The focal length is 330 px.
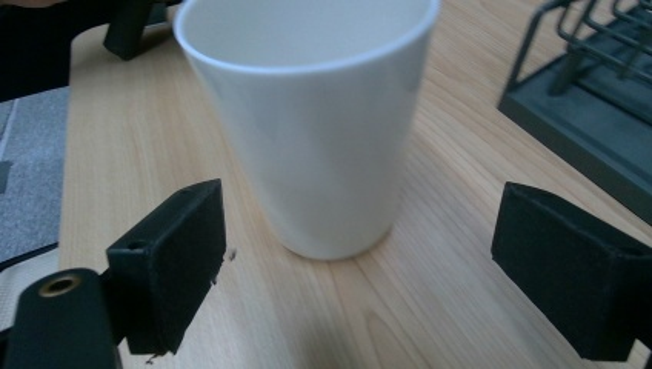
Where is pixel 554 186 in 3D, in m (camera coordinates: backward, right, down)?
(-0.169, 0.117, 0.001)

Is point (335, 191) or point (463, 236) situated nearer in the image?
point (335, 191)

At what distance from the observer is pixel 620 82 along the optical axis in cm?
17.5

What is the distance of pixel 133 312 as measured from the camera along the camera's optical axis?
0.065 m

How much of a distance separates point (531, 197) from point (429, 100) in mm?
151

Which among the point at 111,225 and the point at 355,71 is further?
the point at 111,225

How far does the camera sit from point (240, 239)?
0.545 ft

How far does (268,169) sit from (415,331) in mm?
87

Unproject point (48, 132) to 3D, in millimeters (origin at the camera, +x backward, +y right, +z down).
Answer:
(-1318, -1100, -209)

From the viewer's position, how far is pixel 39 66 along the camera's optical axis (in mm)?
1198

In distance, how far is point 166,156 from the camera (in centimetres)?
20.8

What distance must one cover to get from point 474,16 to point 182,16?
0.271 m

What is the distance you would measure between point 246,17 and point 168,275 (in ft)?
0.308

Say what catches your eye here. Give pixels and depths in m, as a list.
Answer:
- basket (592, 139): 0.167 m
- cup (316, 131): 0.089 m

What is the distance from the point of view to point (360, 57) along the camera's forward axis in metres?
0.074

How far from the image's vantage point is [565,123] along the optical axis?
17.6cm

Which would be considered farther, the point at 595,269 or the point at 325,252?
the point at 325,252

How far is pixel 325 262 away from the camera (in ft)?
0.505
